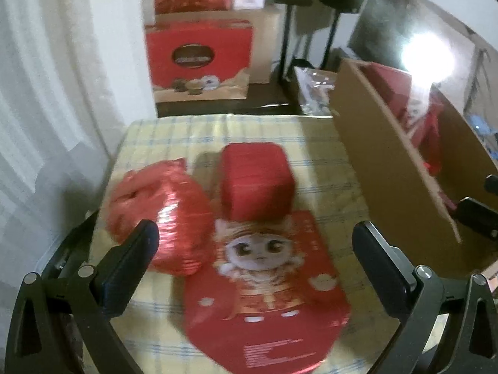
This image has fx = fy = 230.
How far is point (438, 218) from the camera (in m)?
0.164
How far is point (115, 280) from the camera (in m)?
0.062
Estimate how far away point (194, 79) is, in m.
0.634
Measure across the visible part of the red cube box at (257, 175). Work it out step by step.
True size ≈ 8.9 cm
Edge pixels: (257, 142), (257, 222)
Apparent size = 222 - 142 = 80 px
